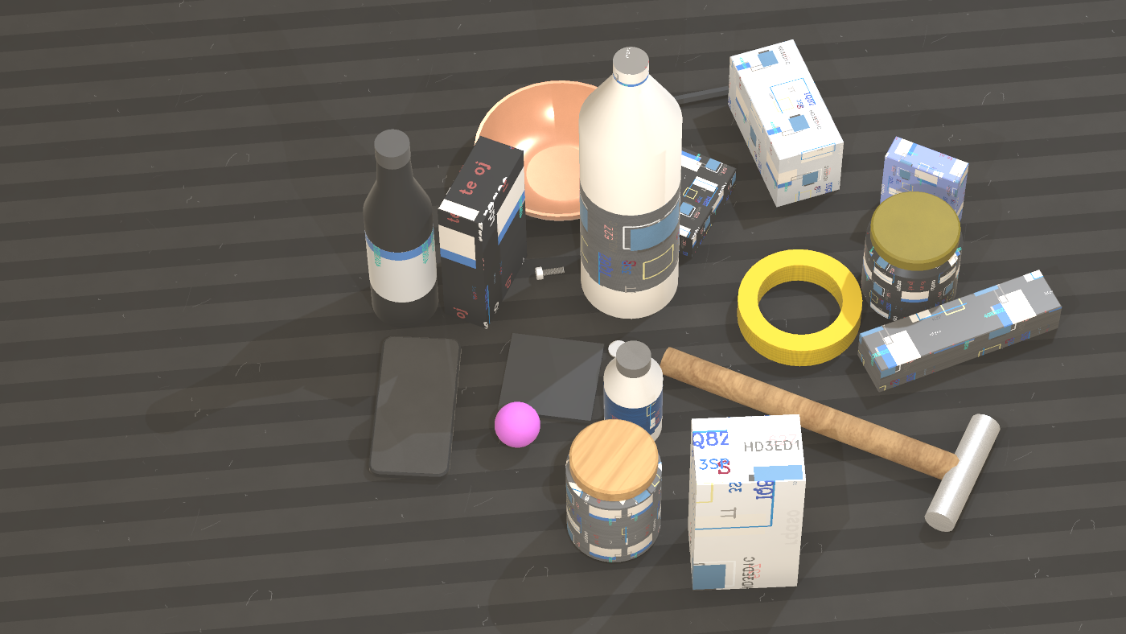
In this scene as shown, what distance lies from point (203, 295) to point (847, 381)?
1.916 feet

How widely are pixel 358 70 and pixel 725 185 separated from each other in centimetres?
37.8

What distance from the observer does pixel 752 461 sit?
2.83m

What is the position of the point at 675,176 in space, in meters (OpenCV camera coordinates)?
(0.096, -0.120, 2.983)

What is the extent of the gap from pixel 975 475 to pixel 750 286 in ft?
0.90

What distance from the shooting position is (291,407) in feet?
10.07

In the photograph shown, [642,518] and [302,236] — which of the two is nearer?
[642,518]

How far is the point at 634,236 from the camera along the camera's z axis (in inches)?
118.78

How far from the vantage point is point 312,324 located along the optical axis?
10.233 ft

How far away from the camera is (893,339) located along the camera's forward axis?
120.49 inches

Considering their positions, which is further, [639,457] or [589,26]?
[589,26]

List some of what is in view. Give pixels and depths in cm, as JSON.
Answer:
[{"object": "box", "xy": [745, 501], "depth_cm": 284.2}, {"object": "bottle", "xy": [630, 191], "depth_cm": 296.3}]

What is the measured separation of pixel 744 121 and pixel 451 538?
1.663 feet

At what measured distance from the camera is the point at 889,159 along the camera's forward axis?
311.5cm

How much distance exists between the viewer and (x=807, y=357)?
3.08 metres

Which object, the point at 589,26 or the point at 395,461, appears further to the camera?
the point at 589,26

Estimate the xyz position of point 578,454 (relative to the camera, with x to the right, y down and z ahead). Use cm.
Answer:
(1.3, 11.5, 290.3)

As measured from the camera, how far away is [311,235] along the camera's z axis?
317.6cm
